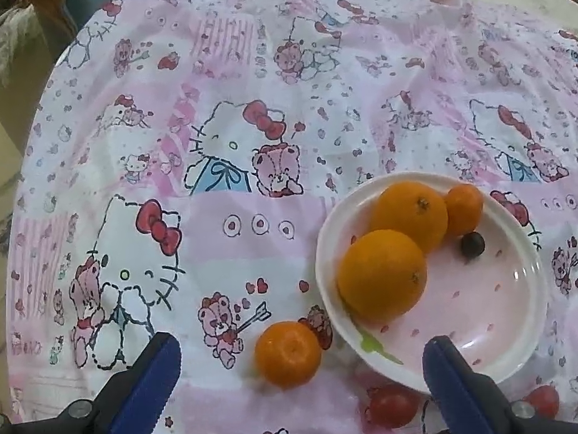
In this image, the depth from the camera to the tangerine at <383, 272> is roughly 214 millimeters.
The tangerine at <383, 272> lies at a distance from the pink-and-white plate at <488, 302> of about 122 millimeters.
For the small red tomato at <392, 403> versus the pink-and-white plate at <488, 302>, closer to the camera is the small red tomato.
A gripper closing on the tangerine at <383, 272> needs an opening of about 64 millimeters.
